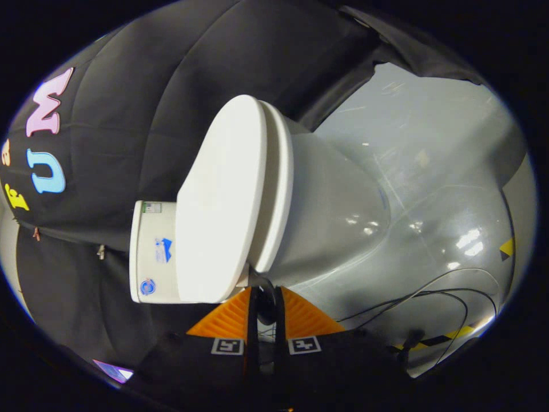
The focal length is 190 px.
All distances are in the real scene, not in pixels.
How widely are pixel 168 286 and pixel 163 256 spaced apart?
98mm

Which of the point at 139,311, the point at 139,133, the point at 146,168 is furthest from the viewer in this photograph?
the point at 139,311

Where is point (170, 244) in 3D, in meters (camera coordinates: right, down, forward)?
(-0.291, 0.122, 0.456)

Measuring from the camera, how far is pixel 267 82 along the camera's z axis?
0.478m

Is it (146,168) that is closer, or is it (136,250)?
(136,250)

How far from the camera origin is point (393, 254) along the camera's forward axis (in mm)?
295

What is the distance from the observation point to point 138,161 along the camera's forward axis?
58.3cm

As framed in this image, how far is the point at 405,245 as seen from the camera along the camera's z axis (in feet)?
0.919

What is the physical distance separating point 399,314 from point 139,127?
3.013 ft

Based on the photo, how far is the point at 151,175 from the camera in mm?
662

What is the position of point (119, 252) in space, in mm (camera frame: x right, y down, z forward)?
(-1050, 350, 909)

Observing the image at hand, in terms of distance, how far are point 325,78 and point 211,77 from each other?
37.5 centimetres

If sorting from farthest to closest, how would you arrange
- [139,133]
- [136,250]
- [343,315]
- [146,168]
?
[146,168], [139,133], [136,250], [343,315]

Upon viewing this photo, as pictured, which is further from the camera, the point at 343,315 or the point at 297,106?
the point at 297,106

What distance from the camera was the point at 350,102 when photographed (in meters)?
0.439

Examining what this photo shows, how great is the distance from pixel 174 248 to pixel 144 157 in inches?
17.22

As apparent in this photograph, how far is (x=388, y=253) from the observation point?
0.995 feet

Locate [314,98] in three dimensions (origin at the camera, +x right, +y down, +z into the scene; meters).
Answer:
(0.145, -0.441, 0.554)

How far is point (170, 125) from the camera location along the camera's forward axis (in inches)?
20.13

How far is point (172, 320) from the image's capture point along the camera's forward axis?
857 millimetres

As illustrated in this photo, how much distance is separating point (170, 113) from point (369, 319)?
2.748 ft

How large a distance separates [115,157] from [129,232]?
2.229 ft

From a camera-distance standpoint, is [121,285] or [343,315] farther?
[121,285]
